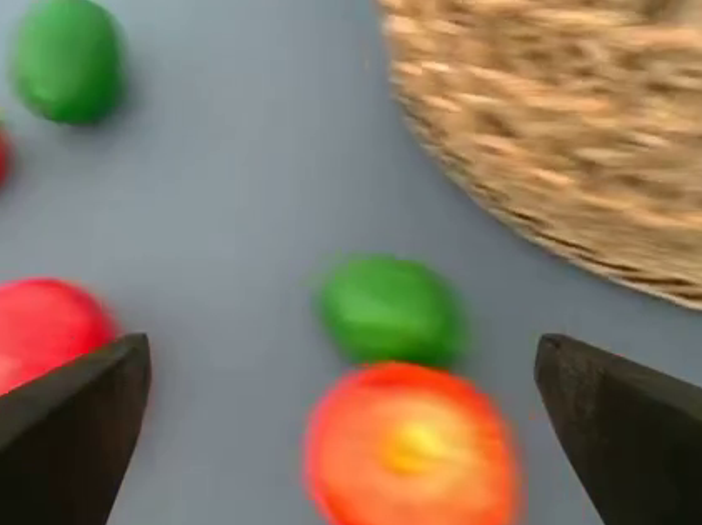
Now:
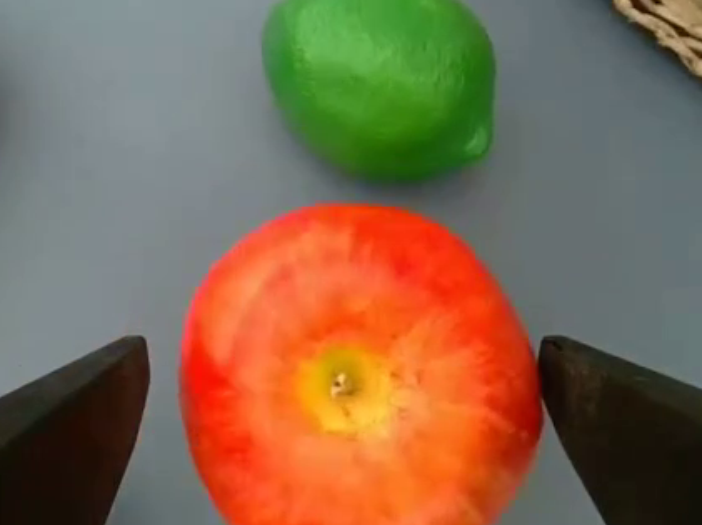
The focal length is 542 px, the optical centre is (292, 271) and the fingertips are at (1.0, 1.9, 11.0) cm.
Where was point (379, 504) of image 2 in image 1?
out of view
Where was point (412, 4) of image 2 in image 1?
[401, 280]
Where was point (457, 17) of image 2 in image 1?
[430, 285]
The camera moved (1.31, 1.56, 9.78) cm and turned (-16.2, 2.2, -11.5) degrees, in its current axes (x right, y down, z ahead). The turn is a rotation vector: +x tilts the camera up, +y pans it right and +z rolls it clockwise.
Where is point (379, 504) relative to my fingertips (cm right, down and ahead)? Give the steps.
Match in image 1: out of view, so can't triangulate
Depth ≈ 9.1 cm
Right of the camera = (x - centre x) * depth / focal length = (379 - 292) * 9.1 / 542 = 1.5 cm
Down from the camera = (y - centre y) * depth / focal length = (504 - 271) * 9.1 / 542 = 3.9 cm
Offset = (right, down, depth) - fingertips = (1.5, 3.9, 9.1) - (1.0, 1.9, 11.0) = (0.5, 2.0, -1.9) cm
Is that point where the fingertips would close? maybe
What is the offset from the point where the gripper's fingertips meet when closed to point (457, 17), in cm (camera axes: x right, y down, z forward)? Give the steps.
Match in image 1: (430, 285)
Lens distortion: small
Corrected for the turn = (430, 285) rotated by (16.2, -2.2, 11.5) degrees = (421, 156)
Shift in y = 156 - 17 = 139 px
Pixels from centre = 156 - 271 = -115 px
Depth = (focal length * move down - pixels from centre * move ahead) / shift = (542 * 1.56 - (-115) * 9.78) / 139 = (845.52 - (-1124.7)) / 139 = 1970.22 / 139 = 14.2 cm
Right of the camera = (x - centre x) * depth / focal length = (457 - 292) * 14.2 / 542 = 4.3 cm
Down from the camera = (y - centre y) * depth / focal length = (17 - 271) * 14.2 / 542 = -6.7 cm
Offset = (right, down, depth) - fingertips = (4.3, -6.7, 14.2) - (1.0, 1.9, 11.0) = (3.3, -8.6, 3.2) cm
Is that point where the fingertips would close? no
